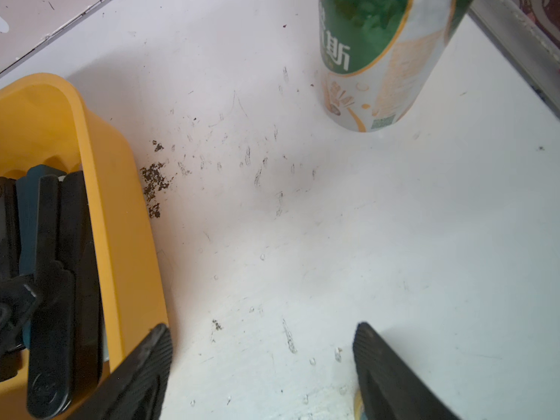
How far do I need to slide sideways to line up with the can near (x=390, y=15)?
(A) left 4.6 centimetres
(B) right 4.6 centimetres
(B) right 4.6 centimetres
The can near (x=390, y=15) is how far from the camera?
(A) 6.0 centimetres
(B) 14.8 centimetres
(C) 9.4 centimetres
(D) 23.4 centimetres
(C) 9.4 centimetres
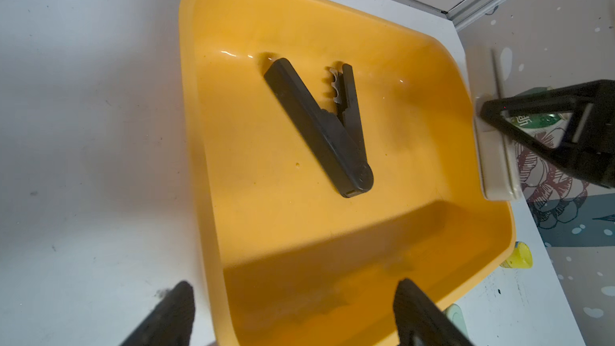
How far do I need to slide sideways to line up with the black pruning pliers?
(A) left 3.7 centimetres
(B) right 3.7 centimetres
(B) right 3.7 centimetres
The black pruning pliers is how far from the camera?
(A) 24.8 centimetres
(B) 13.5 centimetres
(A) 24.8 centimetres
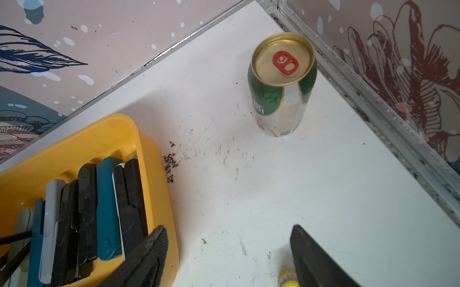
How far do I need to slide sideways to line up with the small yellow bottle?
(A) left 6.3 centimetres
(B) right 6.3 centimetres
(B) right 6.3 centimetres
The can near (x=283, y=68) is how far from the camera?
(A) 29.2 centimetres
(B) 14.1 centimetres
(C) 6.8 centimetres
(B) 14.1 centimetres
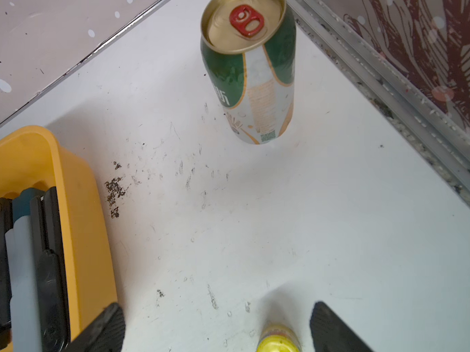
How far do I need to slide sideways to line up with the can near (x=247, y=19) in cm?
right 1.7 centimetres
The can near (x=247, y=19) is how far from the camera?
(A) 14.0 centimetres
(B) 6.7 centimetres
(A) 14.0 centimetres
